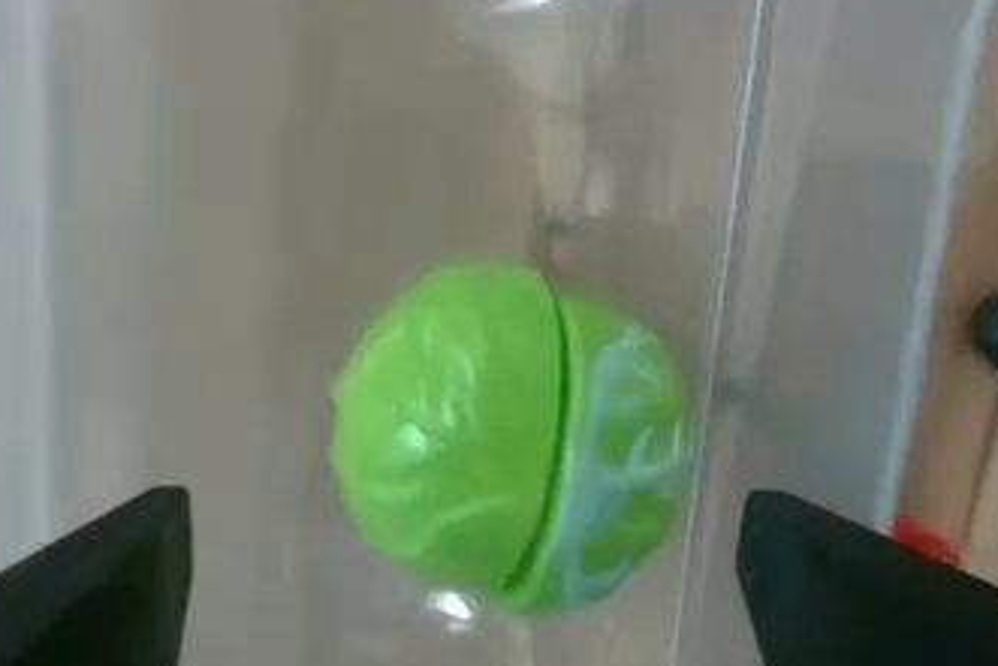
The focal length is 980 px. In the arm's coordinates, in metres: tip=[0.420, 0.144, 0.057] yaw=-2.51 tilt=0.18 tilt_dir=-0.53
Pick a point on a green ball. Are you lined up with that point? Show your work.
Green ball: pixel (505, 435)
Spot straight below the gripper: (488, 492)
Gap right in the picture ≈ 0.003 m
Gap up in the picture ≈ 0.007 m
Picture right, in the arm's axes = (cos(yaw), sin(yaw)) = (cos(-2.51), sin(-2.51)) = (-0.807, -0.590)
Picture up, in the arm's axes = (-sin(yaw), cos(yaw)) = (0.590, -0.807)
Move = gap right × picture right + gap up × picture up = 0.003 × (-0.807, -0.590) + 0.007 × (0.590, -0.807) = (0.002, -0.007) m
Target = tip + move = (0.420, 0.144) + (0.002, -0.007) = (0.422, 0.137) m
Length of the move = √(0.002² + (-0.007)²) = 0.007 m
Lined up (within 0.02 m)? 0.007 < 0.02, so yes
